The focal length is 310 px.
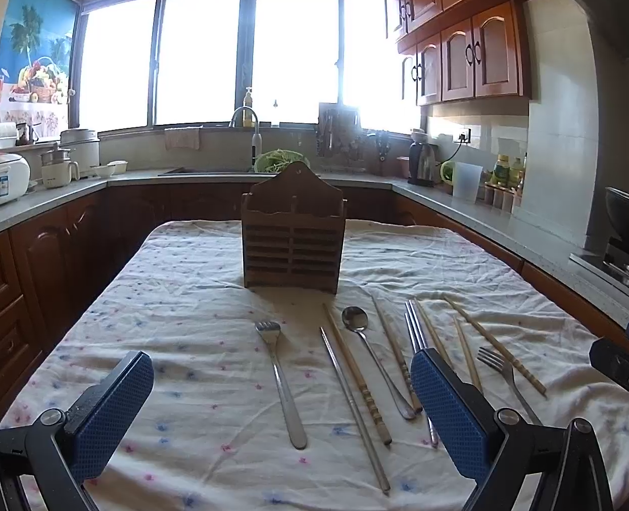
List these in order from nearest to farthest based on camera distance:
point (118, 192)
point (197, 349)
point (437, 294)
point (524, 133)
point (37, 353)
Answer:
point (197, 349)
point (437, 294)
point (37, 353)
point (524, 133)
point (118, 192)

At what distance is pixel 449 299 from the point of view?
462mm

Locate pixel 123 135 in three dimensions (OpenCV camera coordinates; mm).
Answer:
(-1261, -822, 1698)

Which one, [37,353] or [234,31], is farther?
[234,31]

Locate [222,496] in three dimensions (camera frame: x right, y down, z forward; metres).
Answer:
(-0.057, 0.162, 0.157)

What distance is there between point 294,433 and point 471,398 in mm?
190

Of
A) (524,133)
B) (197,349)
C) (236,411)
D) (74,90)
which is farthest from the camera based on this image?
(74,90)

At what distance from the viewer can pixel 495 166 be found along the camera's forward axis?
4.209 ft

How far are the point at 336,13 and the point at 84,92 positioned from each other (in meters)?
1.982

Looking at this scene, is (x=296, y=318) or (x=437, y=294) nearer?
(x=296, y=318)

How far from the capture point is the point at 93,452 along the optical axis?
2.11 inches

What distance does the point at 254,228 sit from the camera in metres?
0.433

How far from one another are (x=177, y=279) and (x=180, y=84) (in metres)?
1.967

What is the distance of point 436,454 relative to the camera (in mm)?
204

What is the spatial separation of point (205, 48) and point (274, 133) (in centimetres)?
85.6

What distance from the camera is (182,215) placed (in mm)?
1397

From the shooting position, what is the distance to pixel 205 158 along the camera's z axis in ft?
5.948

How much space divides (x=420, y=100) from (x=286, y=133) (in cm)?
86.2

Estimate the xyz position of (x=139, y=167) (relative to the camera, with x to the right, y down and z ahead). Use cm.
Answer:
(-113.3, -59.3, 176.2)

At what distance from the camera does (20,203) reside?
0.789m

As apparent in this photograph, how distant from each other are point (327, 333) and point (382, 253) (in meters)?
0.323

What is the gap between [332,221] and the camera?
431 mm
